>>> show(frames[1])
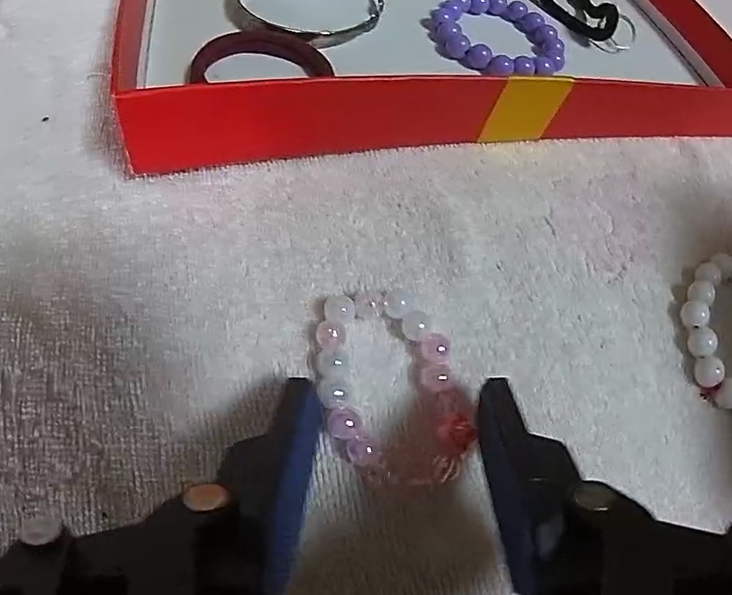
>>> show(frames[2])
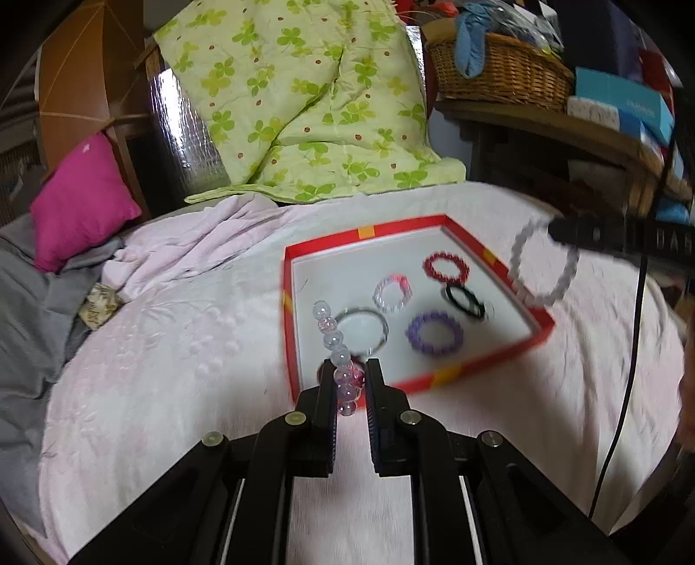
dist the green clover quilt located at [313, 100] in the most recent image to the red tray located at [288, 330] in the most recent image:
81.2cm
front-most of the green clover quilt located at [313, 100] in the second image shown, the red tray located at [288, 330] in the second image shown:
the red tray
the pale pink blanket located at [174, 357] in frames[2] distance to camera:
28.9cm
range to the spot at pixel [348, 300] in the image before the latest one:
14.6cm
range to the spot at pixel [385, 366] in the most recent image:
24.3cm
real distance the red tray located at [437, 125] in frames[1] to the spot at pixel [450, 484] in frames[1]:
10.7cm
